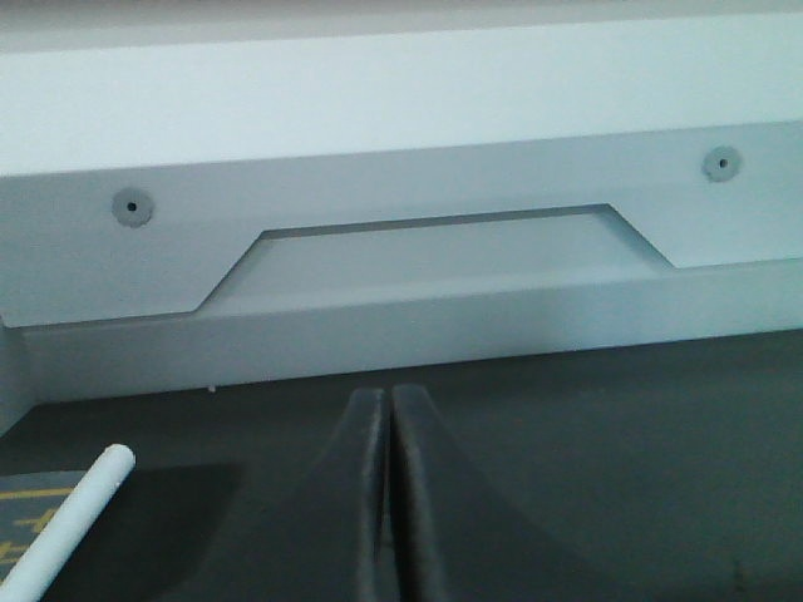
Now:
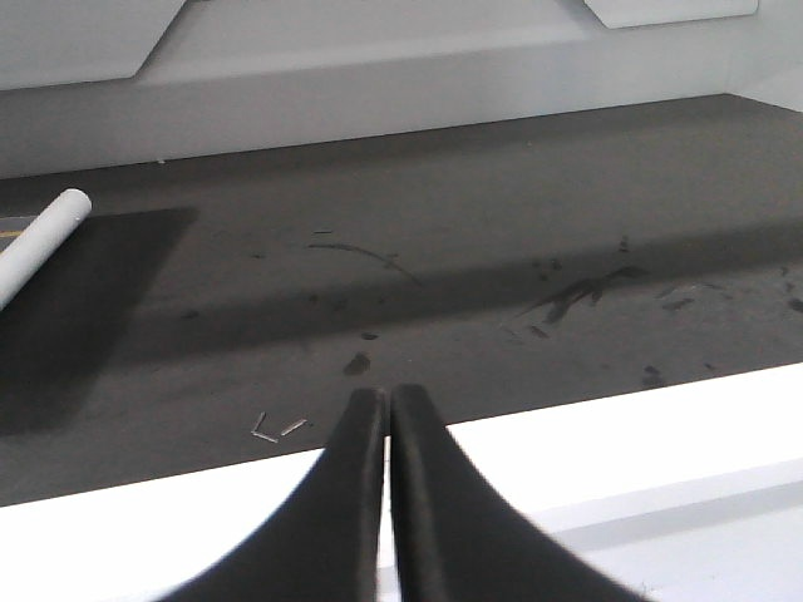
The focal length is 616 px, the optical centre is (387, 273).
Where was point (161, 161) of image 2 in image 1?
[212, 388]
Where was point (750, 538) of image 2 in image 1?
out of view
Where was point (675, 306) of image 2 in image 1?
out of view
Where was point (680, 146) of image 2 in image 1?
[776, 410]
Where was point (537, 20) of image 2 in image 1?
[603, 259]
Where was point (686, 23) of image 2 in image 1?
[761, 263]
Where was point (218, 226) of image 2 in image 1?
[266, 497]
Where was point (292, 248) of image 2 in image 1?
hidden
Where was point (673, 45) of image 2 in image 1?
[748, 284]
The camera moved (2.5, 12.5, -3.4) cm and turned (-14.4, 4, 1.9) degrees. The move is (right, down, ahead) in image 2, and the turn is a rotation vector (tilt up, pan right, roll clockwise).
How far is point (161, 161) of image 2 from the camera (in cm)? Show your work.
Match in image 1: (212, 388)
Lens distortion: small
Without the rotation = (212, 388) rotated by (14.4, -4, -1.9) degrees = (169, 239)
Parallax in y = 239 − 161 = 78 px
Pixels from centre = 239 − 273 = -34 px
Depth = (focal length × move down − pixels from centre × move ahead) ÷ parallax = (616 × 12.5 − (-34) × (-3.4)) ÷ 78 = (7700 − 115.6) ÷ 78 = 7584.4 ÷ 78 = 97.2 cm
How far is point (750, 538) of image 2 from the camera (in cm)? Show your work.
Match in image 1: out of view, so can't triangulate
Estimated depth ≈ 35.3 cm
